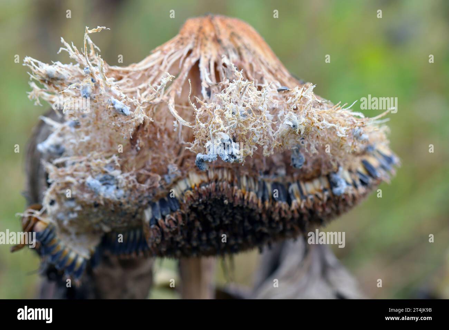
Next: overall length of the brown decaying flower disc at (x=193, y=150). In centimetres, please.
=> 13.5 cm
